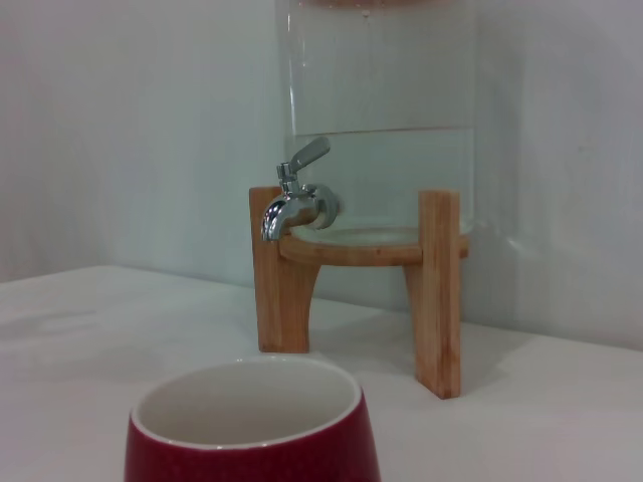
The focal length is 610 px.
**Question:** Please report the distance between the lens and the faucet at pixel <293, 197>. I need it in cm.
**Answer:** Approximately 42.3 centimeters.

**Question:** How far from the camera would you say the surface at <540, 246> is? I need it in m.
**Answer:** Maybe 0.538 meters.

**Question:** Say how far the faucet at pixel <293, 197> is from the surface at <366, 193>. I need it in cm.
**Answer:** Around 5.2 centimeters.

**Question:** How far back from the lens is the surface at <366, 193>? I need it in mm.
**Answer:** I'd say 434 millimeters.

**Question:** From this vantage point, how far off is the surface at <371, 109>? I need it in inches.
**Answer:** Approximately 16.7 inches.

